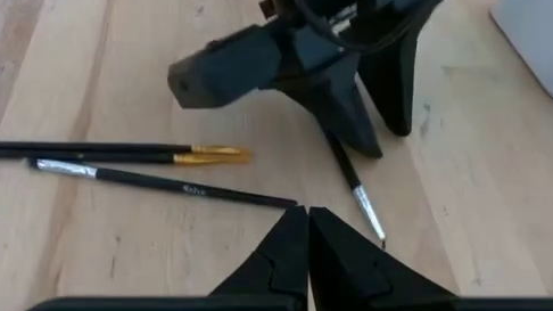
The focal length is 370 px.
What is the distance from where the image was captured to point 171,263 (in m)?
0.165

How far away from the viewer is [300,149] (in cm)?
21.0

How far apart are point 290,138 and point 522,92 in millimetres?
173

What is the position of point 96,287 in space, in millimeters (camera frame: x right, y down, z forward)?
(-77, 56, 155)

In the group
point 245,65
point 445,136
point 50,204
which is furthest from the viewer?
point 445,136

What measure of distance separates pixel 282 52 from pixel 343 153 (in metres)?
0.074

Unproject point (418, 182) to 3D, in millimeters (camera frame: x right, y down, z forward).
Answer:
(78, 15, 206)

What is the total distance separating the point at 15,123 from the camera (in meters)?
0.197

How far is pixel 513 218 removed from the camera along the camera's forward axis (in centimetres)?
19.9

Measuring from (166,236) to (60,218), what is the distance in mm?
51

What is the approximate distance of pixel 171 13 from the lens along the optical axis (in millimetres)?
263

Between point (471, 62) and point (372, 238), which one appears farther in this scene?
point (471, 62)

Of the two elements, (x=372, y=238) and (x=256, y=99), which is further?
(x=256, y=99)

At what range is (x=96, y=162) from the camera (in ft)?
0.628

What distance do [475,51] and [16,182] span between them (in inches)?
12.18

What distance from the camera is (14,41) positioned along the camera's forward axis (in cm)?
23.0

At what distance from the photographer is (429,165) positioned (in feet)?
0.701

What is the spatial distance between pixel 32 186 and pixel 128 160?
4.6 cm

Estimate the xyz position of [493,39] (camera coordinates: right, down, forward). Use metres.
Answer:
(0.170, -0.091, 0.291)

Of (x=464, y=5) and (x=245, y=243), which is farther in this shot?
(x=464, y=5)

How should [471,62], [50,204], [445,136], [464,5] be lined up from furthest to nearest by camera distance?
[464,5] > [471,62] > [445,136] > [50,204]

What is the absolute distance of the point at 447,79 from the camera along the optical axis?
259 mm
